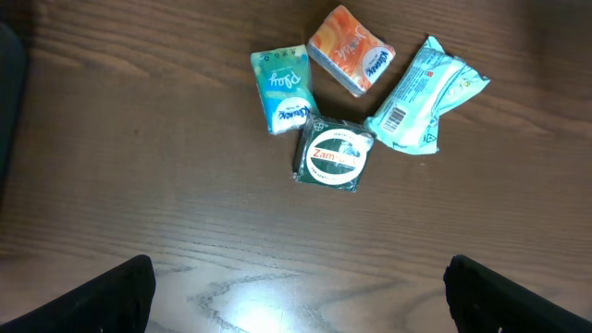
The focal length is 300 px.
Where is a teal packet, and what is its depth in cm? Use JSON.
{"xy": [440, 82], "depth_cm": 28.9}
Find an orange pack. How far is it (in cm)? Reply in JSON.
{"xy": [354, 55], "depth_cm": 28.3}
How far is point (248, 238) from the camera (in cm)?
30.4
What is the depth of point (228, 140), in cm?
30.1
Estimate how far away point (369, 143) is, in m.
0.276
